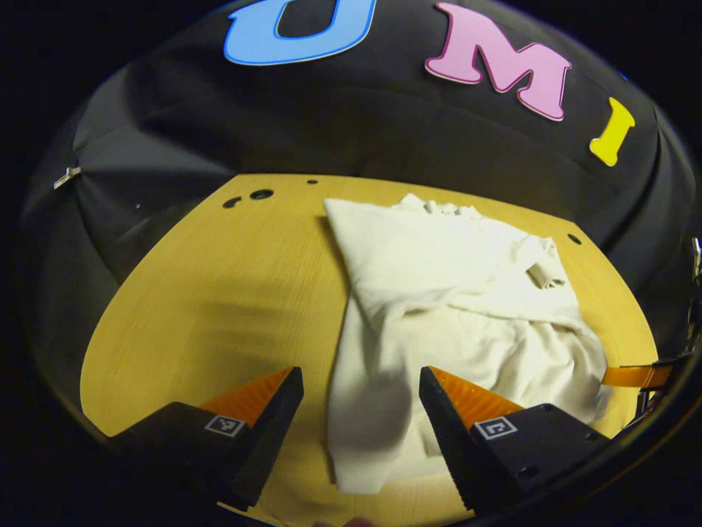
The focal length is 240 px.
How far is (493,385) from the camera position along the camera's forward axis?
0.180 meters

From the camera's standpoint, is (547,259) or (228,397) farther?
(547,259)

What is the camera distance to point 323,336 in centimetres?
22.9

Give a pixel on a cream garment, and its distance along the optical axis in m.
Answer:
[453, 307], 0.270 m

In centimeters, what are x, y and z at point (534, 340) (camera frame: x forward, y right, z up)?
(20.8, 22.5, -10.8)

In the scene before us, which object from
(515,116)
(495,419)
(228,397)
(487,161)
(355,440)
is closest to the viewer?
(495,419)

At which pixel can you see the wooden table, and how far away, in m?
(219,293), 0.260 m

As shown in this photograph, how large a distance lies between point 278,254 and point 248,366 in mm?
182

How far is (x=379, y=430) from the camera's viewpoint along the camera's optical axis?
14.9 cm

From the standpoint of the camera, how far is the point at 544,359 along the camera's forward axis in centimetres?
18.8

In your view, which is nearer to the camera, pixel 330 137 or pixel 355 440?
pixel 355 440

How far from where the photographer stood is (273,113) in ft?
1.213

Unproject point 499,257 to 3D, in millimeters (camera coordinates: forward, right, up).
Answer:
(314, 233, 13)

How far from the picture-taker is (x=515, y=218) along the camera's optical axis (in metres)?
0.479

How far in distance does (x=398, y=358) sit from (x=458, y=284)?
0.143m

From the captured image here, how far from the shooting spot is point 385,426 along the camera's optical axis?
15.1 cm

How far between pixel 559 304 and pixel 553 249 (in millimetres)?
120

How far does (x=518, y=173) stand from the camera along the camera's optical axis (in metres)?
0.427

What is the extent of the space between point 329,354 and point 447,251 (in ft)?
0.743
